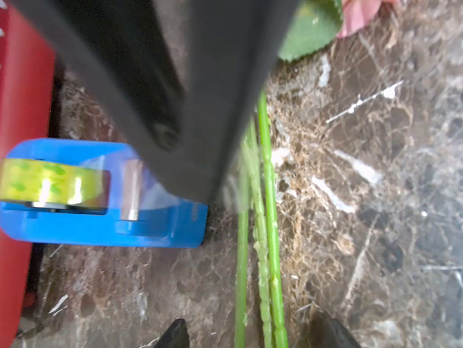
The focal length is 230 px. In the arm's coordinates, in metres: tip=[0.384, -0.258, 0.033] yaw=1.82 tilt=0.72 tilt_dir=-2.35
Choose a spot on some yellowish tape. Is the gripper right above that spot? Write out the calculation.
Yellowish tape: pixel (37, 181)
Spot straight below the gripper: (264, 321)
Gap right in the picture ≈ -0.094 m
Gap up in the picture ≈ 0.060 m
Picture right, in the arm's axes = (cos(yaw), sin(yaw)) = (cos(1.82), sin(1.82)) = (-0.247, 0.969)
Picture up, in the arm's axes = (-sin(yaw), cos(yaw)) = (-0.969, -0.247)
Move = gap right × picture right + gap up × picture up = -0.094 × (-0.247, 0.969) + 0.060 × (-0.969, -0.247) = (-0.035, -0.106) m
Target = tip + move = (0.384, -0.258) + (-0.035, -0.106) = (0.349, -0.364) m
Distance to move = √((-0.035)² + (-0.106)²) = 0.112 m
Lined up (within 0.02 m)? 0.112 ≥ 0.02, so no
